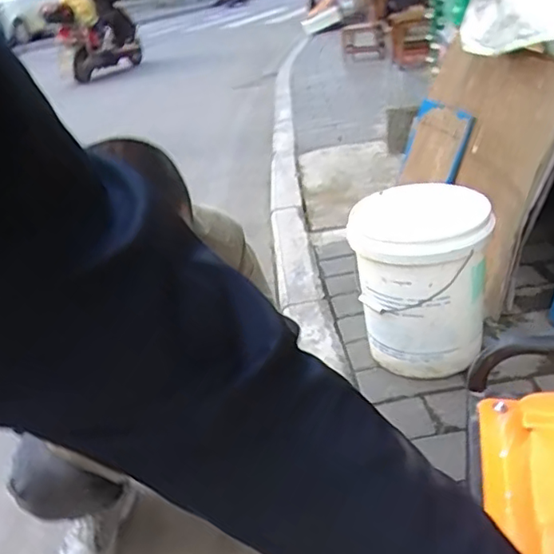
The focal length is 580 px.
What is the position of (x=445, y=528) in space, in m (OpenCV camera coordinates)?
(0.094, 0.140, 0.325)

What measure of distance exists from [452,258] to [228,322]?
3.433 ft

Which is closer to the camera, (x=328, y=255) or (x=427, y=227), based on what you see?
(x=427, y=227)

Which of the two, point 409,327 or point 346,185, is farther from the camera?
point 346,185

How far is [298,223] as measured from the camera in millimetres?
2594

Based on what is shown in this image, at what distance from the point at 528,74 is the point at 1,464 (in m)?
1.751

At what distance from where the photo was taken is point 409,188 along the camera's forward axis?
1.470 metres

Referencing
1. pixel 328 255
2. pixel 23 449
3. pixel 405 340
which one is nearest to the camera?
pixel 23 449

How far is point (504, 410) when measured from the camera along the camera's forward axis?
707 mm

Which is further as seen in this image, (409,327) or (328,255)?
(328,255)

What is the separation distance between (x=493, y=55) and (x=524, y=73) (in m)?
0.365

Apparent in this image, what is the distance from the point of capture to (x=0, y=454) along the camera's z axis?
1521mm

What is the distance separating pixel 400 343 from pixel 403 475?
1.097 m

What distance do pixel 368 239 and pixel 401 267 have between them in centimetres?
10.0

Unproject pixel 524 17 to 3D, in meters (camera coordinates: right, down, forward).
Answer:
(0.675, -0.706, 1.582)

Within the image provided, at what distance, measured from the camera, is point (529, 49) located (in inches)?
64.24

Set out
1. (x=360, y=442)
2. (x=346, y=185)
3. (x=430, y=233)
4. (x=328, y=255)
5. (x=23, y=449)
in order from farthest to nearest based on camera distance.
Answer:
(x=346, y=185), (x=328, y=255), (x=430, y=233), (x=23, y=449), (x=360, y=442)

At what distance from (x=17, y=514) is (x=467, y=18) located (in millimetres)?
2243

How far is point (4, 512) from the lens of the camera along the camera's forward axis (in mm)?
1403

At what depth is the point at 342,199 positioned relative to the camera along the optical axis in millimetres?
2717

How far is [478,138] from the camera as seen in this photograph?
1.942 meters

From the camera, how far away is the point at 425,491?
323 mm

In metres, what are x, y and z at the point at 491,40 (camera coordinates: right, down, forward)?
(0.720, -0.795, 1.951)
